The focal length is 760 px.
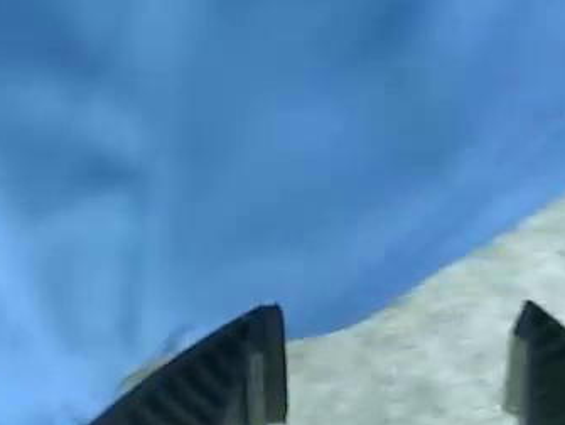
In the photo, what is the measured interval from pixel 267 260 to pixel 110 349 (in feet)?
0.152

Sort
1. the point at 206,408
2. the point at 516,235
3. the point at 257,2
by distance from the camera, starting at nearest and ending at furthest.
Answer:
the point at 206,408
the point at 257,2
the point at 516,235

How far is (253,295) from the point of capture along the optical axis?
0.599 ft

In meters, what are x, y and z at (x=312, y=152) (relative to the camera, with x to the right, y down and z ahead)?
(0.007, -0.013, 0.165)

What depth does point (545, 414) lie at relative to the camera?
0.332 ft

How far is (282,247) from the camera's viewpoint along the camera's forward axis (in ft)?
0.579

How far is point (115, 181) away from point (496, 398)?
0.360 feet

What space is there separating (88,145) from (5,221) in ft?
0.086

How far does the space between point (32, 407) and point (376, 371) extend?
88 mm

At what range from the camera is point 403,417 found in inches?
7.80

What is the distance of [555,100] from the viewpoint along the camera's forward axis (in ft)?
0.519

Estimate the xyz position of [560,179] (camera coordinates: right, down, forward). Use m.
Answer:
(0.062, -0.007, 0.166)

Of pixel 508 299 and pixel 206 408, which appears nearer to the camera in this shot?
pixel 206 408

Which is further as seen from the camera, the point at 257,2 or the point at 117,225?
the point at 117,225

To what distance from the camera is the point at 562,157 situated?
16.4 centimetres

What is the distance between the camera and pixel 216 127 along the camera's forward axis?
0.164 metres

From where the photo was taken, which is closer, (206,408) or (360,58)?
(206,408)

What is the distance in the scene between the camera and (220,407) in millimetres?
108

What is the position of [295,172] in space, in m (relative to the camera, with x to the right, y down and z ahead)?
(0.003, -0.009, 0.168)

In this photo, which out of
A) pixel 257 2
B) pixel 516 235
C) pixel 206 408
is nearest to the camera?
pixel 206 408

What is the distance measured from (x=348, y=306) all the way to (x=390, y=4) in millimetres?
72

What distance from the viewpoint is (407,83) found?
0.158 metres
